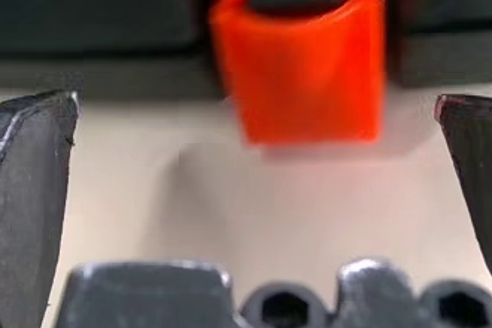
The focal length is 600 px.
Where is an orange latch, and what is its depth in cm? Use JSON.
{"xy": [297, 36], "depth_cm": 9.6}
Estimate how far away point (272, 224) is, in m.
0.120
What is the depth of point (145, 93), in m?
0.138
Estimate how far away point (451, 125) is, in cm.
10.7
